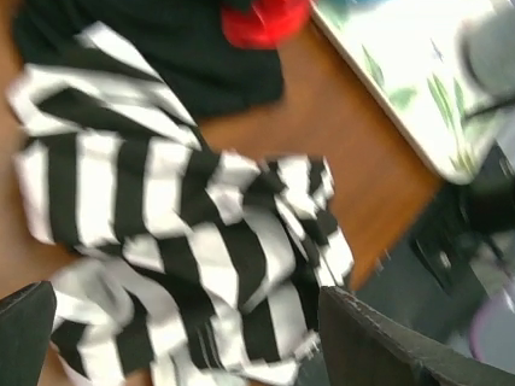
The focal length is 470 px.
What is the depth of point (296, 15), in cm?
39.3
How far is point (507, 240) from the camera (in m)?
0.51
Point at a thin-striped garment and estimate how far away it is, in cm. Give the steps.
Position in the image: (211, 246)
Endpoints: (16, 160), (312, 343)
Size in pixels = sqrt((312 - 16)**2 + (343 - 160)**2) = 348 px
True size ~ 19.5 cm
Distance = focal length * true size / size in pixels = 470 * 19.5 / 348 = 26.3 cm
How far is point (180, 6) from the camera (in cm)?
33.4
